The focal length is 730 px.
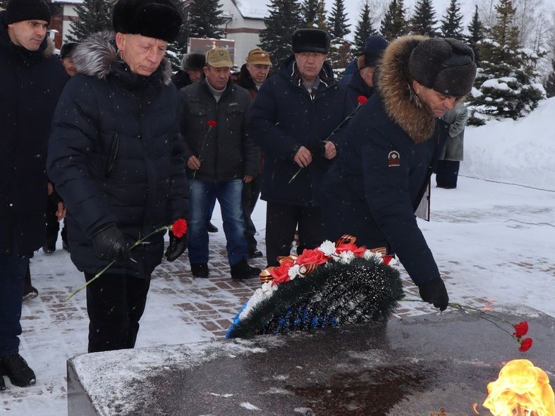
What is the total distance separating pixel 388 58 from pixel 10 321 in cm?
251

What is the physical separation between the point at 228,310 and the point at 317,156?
4.55 ft

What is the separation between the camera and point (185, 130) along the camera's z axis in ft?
22.1

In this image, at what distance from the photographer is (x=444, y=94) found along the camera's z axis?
3.34 meters

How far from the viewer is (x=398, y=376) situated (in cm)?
270

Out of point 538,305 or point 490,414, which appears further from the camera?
point 538,305

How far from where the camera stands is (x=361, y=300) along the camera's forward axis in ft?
10.8

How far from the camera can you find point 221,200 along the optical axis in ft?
22.1

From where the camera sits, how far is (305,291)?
3.10 meters

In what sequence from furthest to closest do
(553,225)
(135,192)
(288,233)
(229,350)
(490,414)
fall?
(553,225)
(288,233)
(135,192)
(229,350)
(490,414)

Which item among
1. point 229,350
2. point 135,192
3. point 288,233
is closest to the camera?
point 229,350

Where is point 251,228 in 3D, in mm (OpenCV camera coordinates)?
(-267, 214, 7495)

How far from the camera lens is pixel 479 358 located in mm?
2964

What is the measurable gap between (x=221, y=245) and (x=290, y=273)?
17.0 feet

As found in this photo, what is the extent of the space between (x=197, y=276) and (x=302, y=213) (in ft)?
4.51

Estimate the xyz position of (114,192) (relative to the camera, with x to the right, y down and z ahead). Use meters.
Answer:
(-0.74, -0.07, 3.34)

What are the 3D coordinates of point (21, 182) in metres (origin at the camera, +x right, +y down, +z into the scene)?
(-1.37, -0.14, 3.93)

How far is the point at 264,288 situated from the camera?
3.08 m

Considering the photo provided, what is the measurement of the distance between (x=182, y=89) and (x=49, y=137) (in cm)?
335

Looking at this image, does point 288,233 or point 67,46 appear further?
point 67,46

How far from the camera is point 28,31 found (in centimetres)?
379

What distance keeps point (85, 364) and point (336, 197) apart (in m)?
1.70

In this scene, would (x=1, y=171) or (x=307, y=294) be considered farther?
(x=1, y=171)
